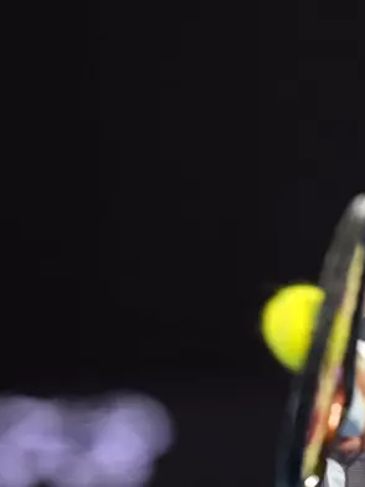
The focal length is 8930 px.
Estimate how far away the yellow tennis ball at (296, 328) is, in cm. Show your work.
Opposite edges: (313, 284), (290, 371)
Physical span ≈ 7.9 cm
Span in pixels = √((313 − 290)² + (371 − 284)²) = 90 px
Depth = focal length × physical span / span in pixels = 8930 × 7.9 / 90 = 783.9 cm
